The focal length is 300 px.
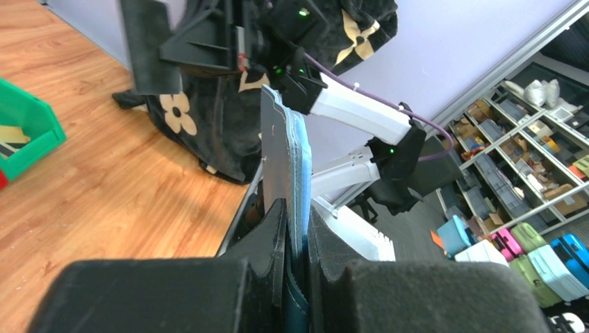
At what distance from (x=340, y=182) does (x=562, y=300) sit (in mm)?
3996

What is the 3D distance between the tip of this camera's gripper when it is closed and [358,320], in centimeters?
11.9

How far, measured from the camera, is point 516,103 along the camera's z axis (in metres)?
5.090

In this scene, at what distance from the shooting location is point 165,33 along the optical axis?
0.291 metres

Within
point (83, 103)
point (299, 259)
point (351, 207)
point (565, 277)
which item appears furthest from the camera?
point (565, 277)

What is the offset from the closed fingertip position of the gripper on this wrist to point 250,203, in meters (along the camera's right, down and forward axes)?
(-0.123, 0.066, 0.600)

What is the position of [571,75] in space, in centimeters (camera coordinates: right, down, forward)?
(433.1, -150.3, 471.8)

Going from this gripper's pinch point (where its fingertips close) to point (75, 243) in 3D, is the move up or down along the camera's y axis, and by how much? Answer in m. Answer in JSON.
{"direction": "down", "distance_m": 0.094}

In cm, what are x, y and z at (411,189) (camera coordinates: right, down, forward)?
(89.0, 16.0, 238.5)

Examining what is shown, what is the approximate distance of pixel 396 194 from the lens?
8.284ft

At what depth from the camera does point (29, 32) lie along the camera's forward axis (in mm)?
643

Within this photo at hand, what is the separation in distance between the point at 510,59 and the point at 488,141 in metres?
5.084

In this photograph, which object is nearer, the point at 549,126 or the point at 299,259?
the point at 299,259

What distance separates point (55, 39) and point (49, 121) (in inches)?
13.01

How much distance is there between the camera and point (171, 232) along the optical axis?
0.566 metres

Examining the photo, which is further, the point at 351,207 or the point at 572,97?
the point at 572,97

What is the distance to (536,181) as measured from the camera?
402.5cm

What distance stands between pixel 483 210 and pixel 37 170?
198.36 inches

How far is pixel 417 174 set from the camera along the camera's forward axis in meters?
2.595

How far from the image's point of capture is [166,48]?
27.6 centimetres

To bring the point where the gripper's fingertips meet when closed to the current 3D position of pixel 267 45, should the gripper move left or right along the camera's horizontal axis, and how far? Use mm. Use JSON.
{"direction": "left", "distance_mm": 42}

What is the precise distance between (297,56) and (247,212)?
0.416 metres

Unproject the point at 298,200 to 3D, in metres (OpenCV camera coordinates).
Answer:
(-0.001, 0.011, 0.103)

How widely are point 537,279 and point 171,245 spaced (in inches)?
160.59

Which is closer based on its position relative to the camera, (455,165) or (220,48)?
(220,48)

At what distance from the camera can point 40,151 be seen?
1.531 ft

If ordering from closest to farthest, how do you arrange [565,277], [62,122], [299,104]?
[299,104] → [62,122] → [565,277]
